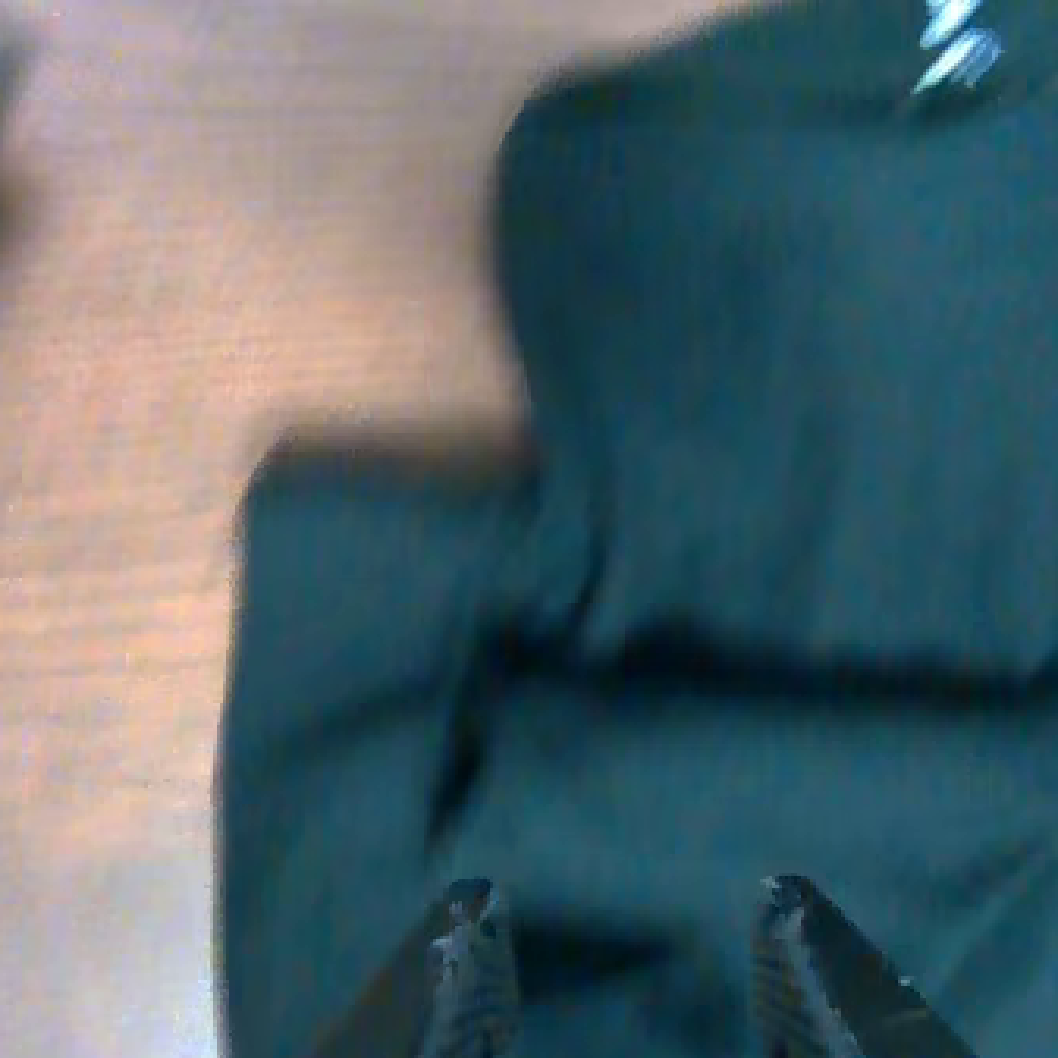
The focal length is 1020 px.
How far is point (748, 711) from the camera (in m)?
0.300
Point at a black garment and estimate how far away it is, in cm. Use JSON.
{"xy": [1040, 585], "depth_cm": 31.7}
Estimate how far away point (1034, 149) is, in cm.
32.8
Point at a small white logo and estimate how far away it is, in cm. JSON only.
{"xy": [962, 64], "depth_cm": 32.0}
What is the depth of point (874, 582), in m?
0.311
